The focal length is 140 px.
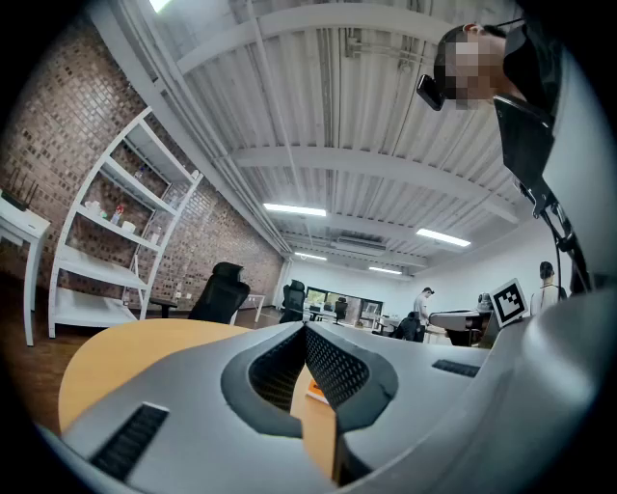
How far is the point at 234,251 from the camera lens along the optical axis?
3.284 m

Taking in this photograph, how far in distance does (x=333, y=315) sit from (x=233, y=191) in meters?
3.236

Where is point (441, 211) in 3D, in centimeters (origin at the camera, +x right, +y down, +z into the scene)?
(260.6, -68.1, 224.4)

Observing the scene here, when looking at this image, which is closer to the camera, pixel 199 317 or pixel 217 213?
pixel 199 317

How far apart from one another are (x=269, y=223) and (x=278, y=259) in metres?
2.479

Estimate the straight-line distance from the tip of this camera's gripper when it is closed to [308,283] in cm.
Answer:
550.4

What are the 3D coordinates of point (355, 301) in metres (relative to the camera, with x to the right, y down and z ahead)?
(2.045, 2.400, 5.965)

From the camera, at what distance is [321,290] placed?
5.481m

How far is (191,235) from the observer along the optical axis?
203.3cm

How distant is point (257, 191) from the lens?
3.248 m

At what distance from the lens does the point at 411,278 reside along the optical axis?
4.872 metres

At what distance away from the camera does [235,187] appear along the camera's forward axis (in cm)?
252.2

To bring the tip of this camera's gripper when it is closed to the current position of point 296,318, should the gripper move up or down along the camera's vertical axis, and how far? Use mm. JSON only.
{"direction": "down", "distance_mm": 1108}

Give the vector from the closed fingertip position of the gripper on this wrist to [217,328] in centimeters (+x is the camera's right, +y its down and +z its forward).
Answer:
(-49.1, 38.5, 53.5)

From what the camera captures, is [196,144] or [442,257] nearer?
[196,144]

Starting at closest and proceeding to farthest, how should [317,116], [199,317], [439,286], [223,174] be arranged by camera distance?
[199,317], [317,116], [223,174], [439,286]

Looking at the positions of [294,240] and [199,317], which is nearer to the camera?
[199,317]

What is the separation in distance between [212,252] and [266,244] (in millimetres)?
2386

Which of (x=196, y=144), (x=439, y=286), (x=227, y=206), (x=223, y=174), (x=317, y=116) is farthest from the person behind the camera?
(x=439, y=286)

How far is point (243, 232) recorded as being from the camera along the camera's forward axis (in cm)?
350.0

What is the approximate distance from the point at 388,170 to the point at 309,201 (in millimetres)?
1853

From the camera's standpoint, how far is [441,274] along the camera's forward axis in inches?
137.63

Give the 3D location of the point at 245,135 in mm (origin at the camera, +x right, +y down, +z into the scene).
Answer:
(-971, -1717, 1838)

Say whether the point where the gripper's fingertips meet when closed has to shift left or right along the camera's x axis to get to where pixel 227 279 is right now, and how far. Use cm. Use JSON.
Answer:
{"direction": "left", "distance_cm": 66.0}

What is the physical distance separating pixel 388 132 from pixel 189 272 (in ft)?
11.714

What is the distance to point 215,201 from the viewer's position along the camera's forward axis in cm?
241.5

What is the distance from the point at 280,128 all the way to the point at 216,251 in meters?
2.483
